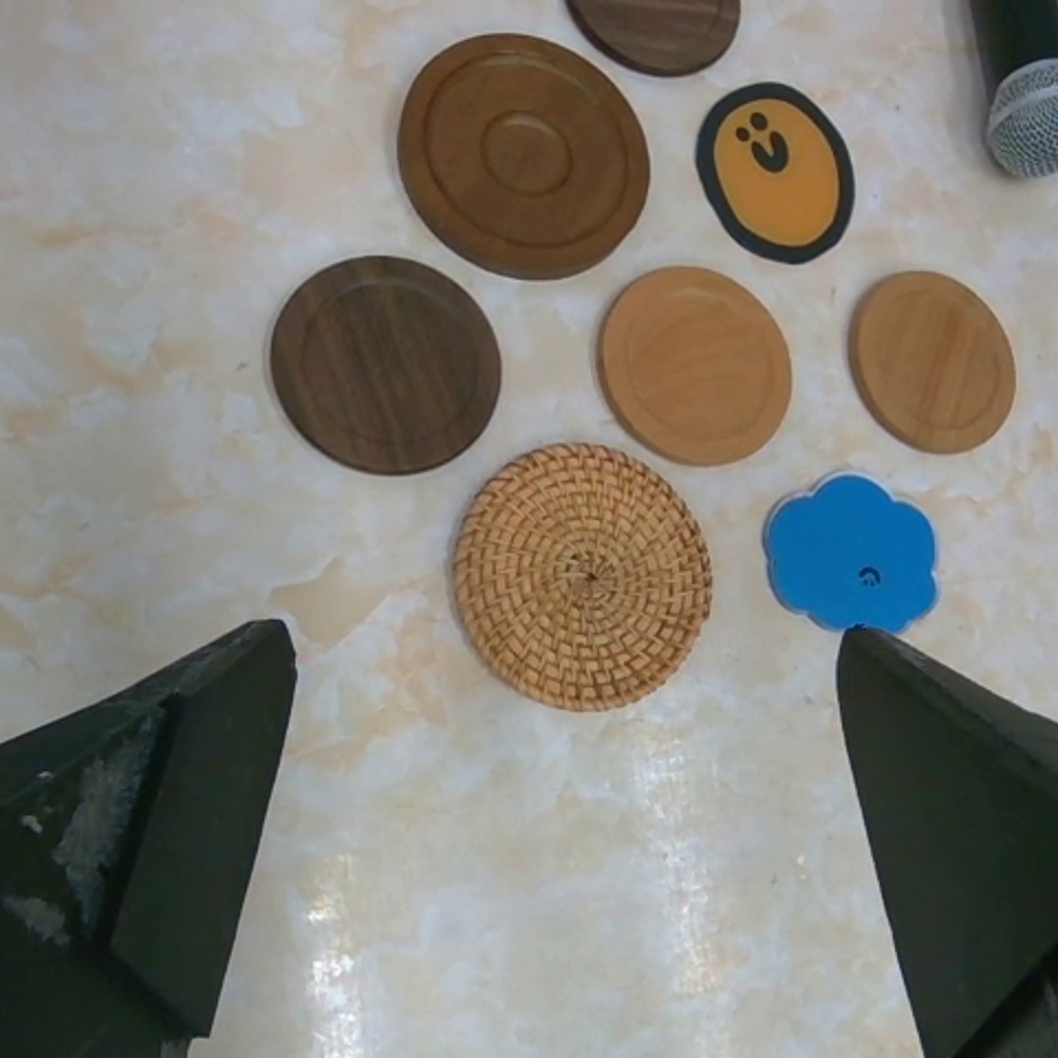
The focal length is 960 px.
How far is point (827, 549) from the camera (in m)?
0.419
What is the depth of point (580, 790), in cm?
37.2
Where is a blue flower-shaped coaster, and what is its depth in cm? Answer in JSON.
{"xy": [849, 541], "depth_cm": 42.4}
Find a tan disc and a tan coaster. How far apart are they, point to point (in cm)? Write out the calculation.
Tan disc: at (695, 351), depth ≈ 41.5 cm
Tan coaster: at (578, 560), depth ≈ 38.2 cm
Offset across the image ≈ 10.4 cm
Depth offset = 41.5 - 38.2 = 3.3 cm
Straight-line distance = sqrt(offset across the image^2 + depth offset^2) = sqrt(10.4^2 + 3.3^2) = 10.9 cm
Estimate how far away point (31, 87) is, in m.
0.360
